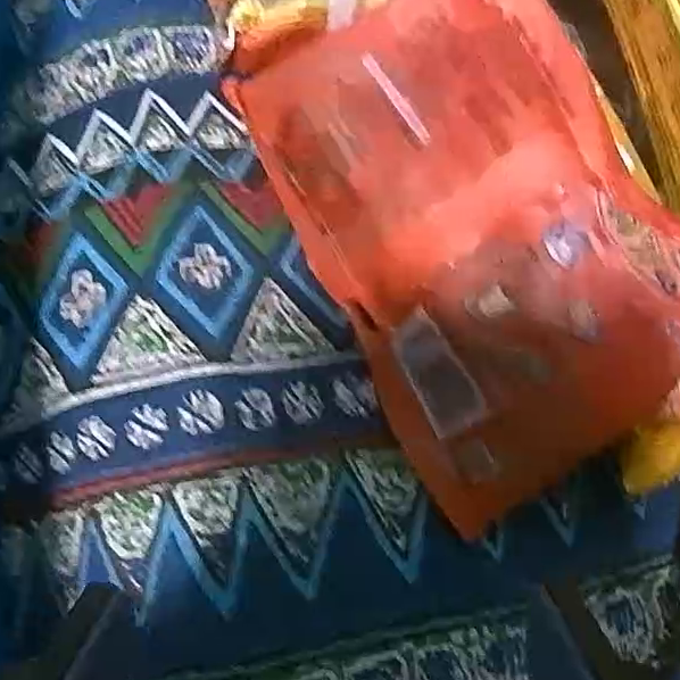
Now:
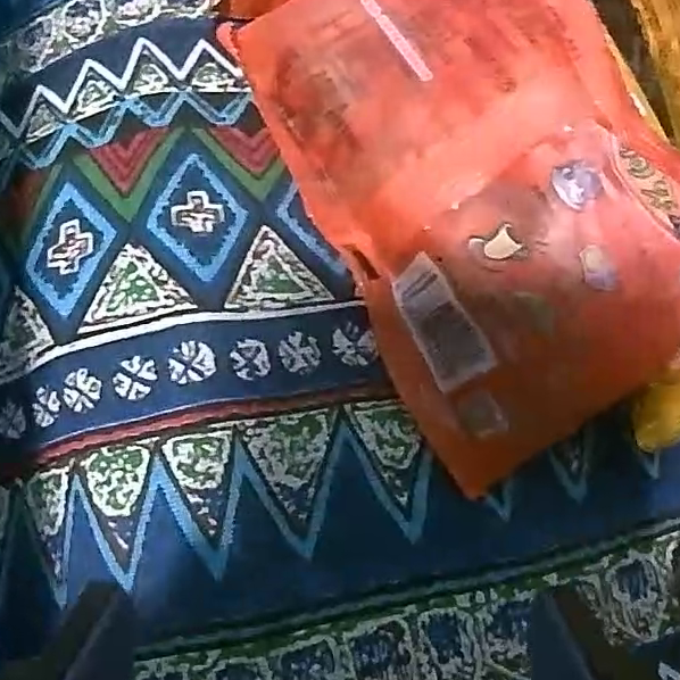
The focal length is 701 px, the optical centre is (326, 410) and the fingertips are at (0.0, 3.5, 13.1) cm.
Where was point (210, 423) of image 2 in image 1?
[218, 470]
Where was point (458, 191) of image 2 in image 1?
[455, 250]
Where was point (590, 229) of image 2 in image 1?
[579, 286]
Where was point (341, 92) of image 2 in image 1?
[343, 150]
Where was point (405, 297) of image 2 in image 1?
[404, 349]
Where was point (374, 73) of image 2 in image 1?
[375, 132]
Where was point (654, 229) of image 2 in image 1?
[640, 285]
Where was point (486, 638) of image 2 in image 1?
[479, 672]
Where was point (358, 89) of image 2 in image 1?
[359, 147]
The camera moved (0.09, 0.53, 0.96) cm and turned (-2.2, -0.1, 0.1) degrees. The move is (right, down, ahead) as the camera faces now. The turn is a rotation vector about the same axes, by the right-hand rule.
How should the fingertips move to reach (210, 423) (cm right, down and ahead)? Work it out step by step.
In image 1: (218, 470)
Lens distortion: small
Corrected for the turn = (218, 470) rotated by (2.2, 0.1, -0.1) degrees = (220, 443)
Shift in y = 443 - 423 = 20 px
Pixels from centre = 443 - 410 = 33 px
Depth = (focal length * move down - pixels from centre * move ahead) / shift = (701 * 0.53 - 33 * 0.96) / 20 = (371.53 - 31.68) / 20 = 339.85 / 20 = 17.0 cm
Right of the camera = (x - centre x) * depth / focal length = (210 - 326) * 17.0 / 701 = -2.8 cm
Down from the camera = (y - centre y) * depth / focal length = (423 - 410) * 17.0 / 701 = 0.3 cm
From the fingertips = (right, down, depth) - fingertips = (-2.8, 0.3, 17.0) - (0.0, 3.5, 13.1) = (-2.8, -3.2, 3.9) cm
Between the fingers? no
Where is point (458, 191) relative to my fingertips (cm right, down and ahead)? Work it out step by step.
In image 1: (455, 250)
Lens distortion: too large to triangulate
Depth by eye: about 16.0 cm
Right of the camera: about 3.2 cm
Down from the camera: about -5.2 cm
From the fingertips = (right, down, depth) - fingertips = (3.2, -5.2, 16.0) - (0.0, 3.5, 13.1) = (3.2, -8.7, 2.9) cm
Between the fingers? no
